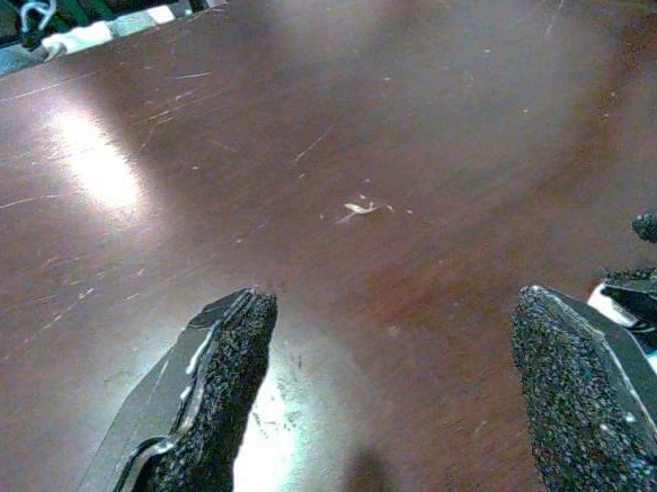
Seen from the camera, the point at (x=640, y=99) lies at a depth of 262 millimeters.
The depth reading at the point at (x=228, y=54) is 342 millimeters.
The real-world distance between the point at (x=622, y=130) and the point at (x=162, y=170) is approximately 262 millimeters.
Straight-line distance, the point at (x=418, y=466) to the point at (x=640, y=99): 245 millimeters.
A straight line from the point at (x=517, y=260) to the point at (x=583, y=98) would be 131 millimeters long.
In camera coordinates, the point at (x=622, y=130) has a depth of 249 millimeters.
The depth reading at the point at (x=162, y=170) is 272 millimeters.
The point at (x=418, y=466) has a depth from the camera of 159 millimeters.
